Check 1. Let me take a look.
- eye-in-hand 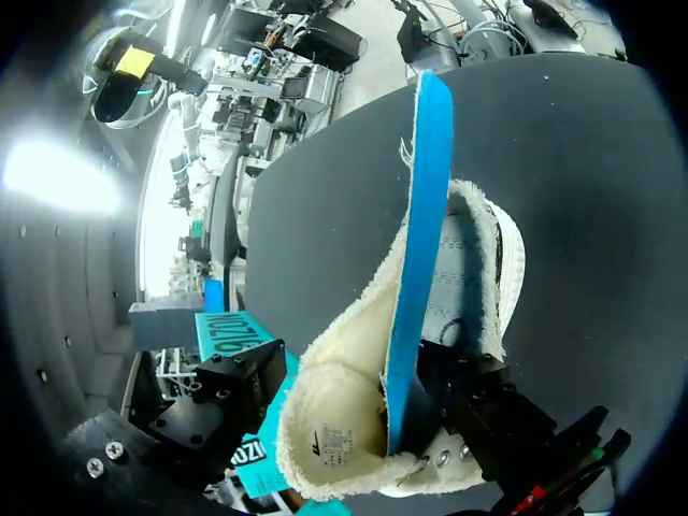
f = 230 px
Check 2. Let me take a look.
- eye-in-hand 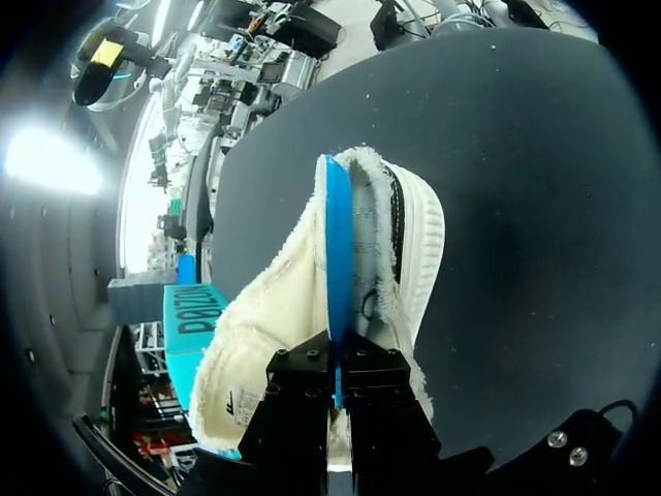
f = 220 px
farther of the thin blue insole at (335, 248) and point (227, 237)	point (227, 237)
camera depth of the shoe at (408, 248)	10 cm
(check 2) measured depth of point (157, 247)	374 cm
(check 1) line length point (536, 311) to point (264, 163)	136 cm
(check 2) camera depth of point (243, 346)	11 cm
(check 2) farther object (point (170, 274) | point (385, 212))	point (170, 274)
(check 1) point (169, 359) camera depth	293 cm
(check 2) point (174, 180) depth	357 cm
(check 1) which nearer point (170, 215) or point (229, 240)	point (229, 240)
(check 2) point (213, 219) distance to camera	107 cm
